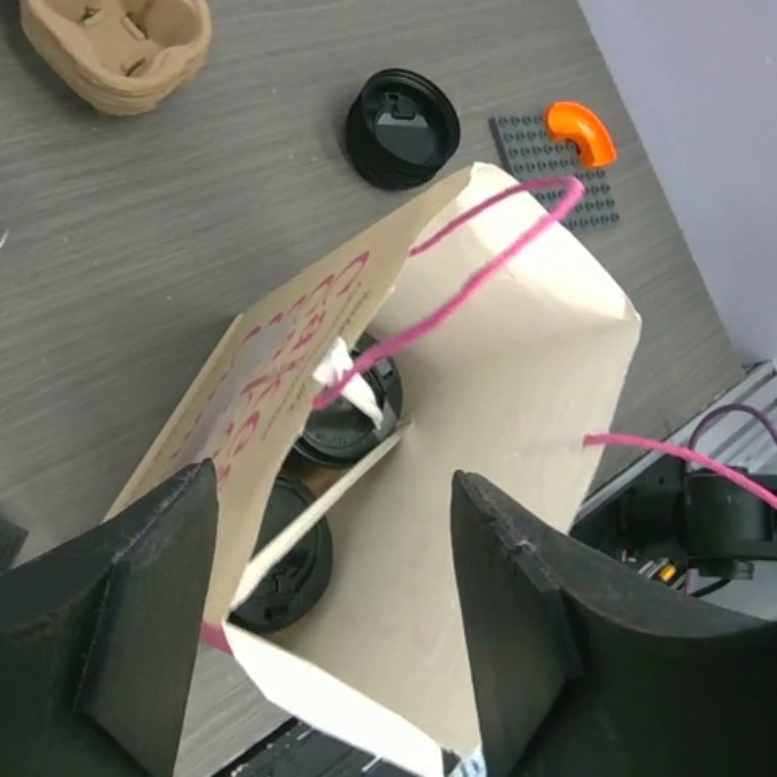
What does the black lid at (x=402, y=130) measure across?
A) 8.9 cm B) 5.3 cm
A) 8.9 cm
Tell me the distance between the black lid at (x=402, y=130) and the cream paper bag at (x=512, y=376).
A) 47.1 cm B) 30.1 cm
B) 30.1 cm
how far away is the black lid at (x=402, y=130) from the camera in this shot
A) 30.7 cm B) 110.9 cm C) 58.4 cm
C) 58.4 cm
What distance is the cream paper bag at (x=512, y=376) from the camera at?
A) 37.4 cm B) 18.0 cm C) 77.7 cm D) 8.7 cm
A) 37.4 cm
